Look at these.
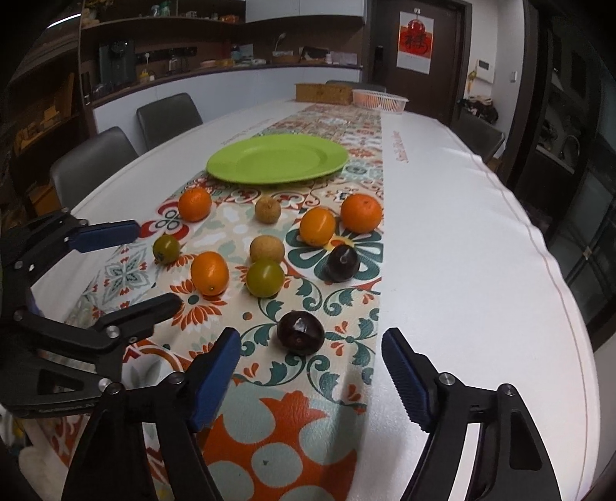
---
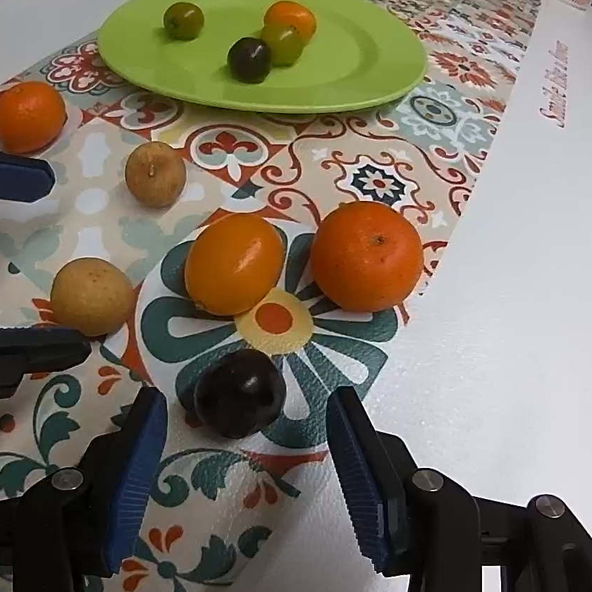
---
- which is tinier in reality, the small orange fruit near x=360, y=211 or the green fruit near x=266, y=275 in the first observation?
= green fruit
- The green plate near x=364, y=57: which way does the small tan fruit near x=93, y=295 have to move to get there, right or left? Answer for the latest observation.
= right
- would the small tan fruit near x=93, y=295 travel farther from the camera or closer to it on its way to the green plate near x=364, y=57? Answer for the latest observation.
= farther
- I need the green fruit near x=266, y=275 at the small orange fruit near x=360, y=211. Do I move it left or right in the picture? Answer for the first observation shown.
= right
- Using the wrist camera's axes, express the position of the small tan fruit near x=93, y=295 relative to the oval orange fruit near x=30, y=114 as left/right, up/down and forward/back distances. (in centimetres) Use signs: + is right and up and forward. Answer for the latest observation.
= 5.6, -8.7, -4.8
